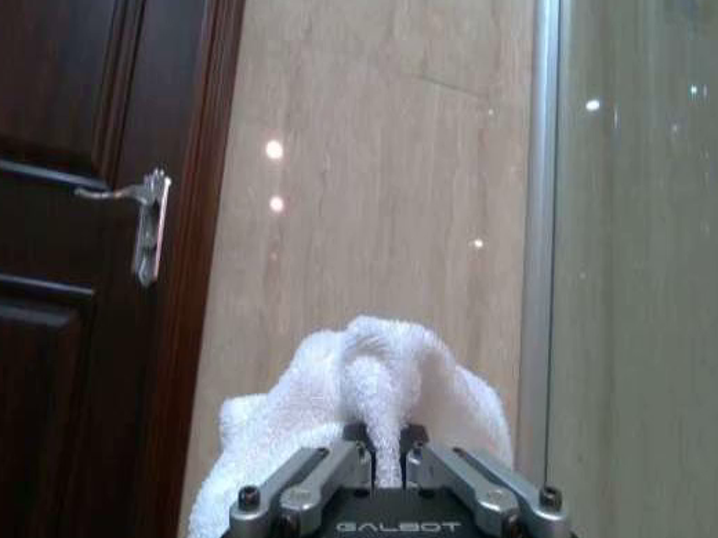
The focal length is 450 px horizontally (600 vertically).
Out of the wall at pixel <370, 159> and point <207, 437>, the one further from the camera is the wall at pixel <370, 159>.
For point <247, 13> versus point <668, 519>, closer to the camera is point <668, 519>.
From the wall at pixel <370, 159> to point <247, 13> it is 264mm.
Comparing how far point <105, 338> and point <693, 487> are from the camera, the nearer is point <693, 487>.
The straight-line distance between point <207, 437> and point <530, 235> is 577mm.
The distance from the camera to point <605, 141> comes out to 656mm.
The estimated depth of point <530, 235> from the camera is 772mm.
